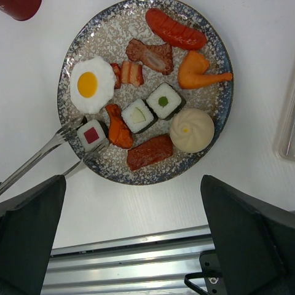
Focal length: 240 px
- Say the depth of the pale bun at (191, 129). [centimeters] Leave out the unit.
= 30.5
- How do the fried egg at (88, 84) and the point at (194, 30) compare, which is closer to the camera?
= point at (194, 30)
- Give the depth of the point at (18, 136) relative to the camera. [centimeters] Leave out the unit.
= 44.8
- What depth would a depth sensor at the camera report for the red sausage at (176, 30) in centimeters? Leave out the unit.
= 32.2
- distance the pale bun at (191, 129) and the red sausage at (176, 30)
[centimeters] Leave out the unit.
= 13.7
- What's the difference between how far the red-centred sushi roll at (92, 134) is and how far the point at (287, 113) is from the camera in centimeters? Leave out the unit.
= 5.0
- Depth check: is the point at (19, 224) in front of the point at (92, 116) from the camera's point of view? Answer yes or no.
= yes
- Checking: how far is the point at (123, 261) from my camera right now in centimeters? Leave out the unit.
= 39.7
